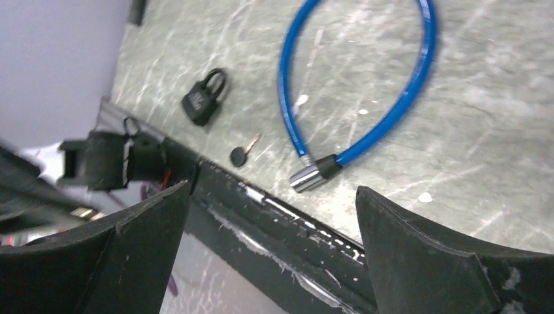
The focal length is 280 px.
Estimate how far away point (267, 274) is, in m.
0.365
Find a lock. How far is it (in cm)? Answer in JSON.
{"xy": [200, 104], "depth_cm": 42.4}
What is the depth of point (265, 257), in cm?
36.8
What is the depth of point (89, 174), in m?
0.385
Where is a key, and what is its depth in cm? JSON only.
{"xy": [239, 153], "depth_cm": 40.2}
